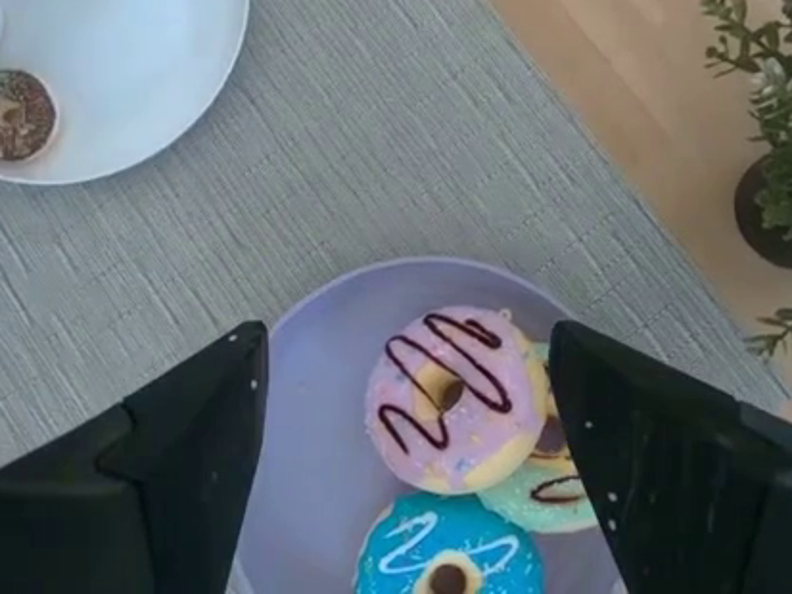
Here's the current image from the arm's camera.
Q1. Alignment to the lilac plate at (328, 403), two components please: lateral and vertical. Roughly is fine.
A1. left by 29 mm, then down by 126 mm

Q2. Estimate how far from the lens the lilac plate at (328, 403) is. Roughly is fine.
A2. approximately 314 mm

